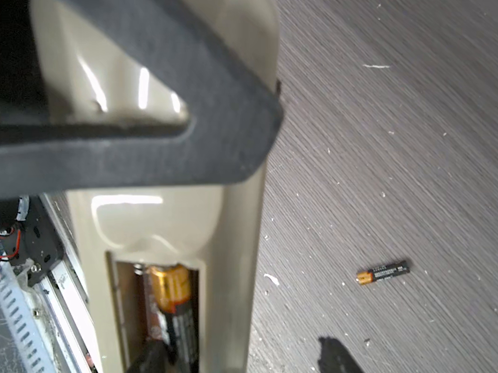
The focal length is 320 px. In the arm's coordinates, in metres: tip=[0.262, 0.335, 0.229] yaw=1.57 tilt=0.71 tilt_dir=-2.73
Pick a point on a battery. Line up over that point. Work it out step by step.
Battery: at (172, 286)
Spot straight below the gripper: (240, 354)
Gap right in the image ≈ -0.011 m
Gap up in the image ≈ 0.021 m
Image right, in the arm's axes = (cos(yaw), sin(yaw)) = (cos(1.57), sin(1.57)) = (0.001, 1.000)
Image up, in the arm's axes = (-sin(yaw), cos(yaw)) = (-1.000, 0.001)
Move = gap right · image right + gap up · image up = -0.011 · (0.001, 1.000) + 0.021 · (-1.000, 0.001) = (-0.021, -0.011) m
Goal = tip + move = (0.262, 0.335) + (-0.021, -0.011) = (0.241, 0.324) m
Distance to move = √((-0.021)² + (-0.011)²) = 0.024 m
Lined up before the move (within 0.02 m)? 0.024 ≥ 0.02, so no
